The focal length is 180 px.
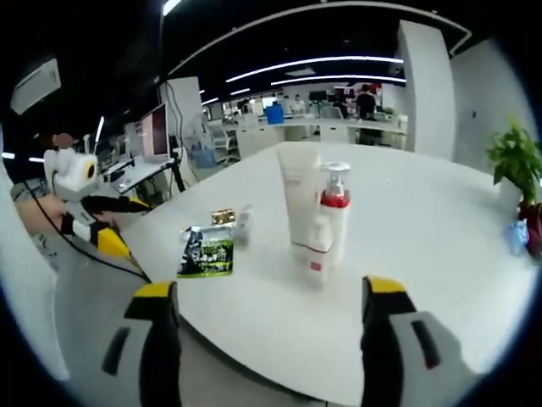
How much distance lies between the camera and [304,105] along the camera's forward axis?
5018 mm

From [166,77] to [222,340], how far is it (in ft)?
17.933

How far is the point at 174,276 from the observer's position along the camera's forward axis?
0.286 meters

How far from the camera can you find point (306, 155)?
21.7 centimetres

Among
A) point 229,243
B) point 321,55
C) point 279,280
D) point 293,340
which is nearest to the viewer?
point 293,340

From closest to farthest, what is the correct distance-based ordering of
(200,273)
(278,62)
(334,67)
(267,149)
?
1. (200,273)
2. (267,149)
3. (278,62)
4. (334,67)

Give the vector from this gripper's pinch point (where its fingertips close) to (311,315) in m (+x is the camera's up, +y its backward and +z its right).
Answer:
(-0.097, -0.074, 0.045)

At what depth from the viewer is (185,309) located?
22.2 cm

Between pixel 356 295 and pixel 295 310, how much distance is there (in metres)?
0.091

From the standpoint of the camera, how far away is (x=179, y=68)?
10.119 feet

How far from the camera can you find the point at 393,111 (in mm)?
3493

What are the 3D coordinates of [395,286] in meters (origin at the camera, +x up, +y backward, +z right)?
(-0.046, -0.072, 0.069)

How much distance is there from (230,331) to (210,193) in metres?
0.495

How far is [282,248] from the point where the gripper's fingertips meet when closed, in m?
0.205

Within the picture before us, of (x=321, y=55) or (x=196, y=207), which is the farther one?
(x=321, y=55)

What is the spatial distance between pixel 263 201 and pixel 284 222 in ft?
0.403

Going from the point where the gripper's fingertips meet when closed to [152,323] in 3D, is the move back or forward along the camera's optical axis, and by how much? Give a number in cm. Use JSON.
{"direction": "back", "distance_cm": 7.5}

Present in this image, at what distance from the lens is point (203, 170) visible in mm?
3551

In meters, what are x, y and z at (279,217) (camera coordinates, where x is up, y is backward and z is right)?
(-0.035, -0.423, 0.023)

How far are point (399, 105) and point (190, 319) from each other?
6378mm

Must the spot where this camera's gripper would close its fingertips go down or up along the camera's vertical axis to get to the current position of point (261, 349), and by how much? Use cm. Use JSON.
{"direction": "down", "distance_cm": 12.8}

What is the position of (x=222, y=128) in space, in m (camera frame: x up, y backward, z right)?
(1.495, -3.283, -0.952)

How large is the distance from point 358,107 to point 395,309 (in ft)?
14.338

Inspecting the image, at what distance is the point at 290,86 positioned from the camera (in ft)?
16.565

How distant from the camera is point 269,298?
23.6 cm

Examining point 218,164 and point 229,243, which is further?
point 218,164

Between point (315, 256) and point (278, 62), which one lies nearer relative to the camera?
point (315, 256)
